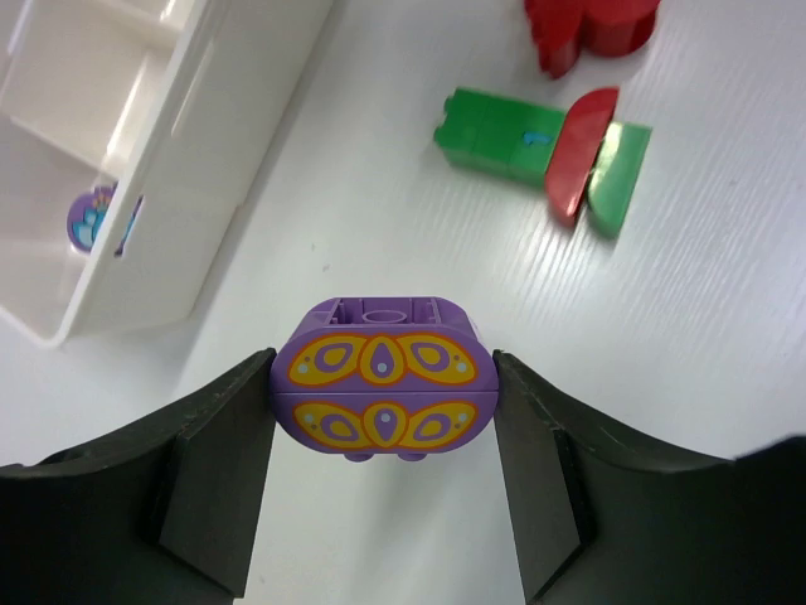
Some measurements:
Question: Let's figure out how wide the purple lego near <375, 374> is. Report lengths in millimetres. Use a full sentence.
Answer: The width of the purple lego near <375, 374> is 61 millimetres.

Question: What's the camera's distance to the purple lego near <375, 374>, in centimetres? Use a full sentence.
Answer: The distance between the lens and the purple lego near <375, 374> is 13.2 centimetres.

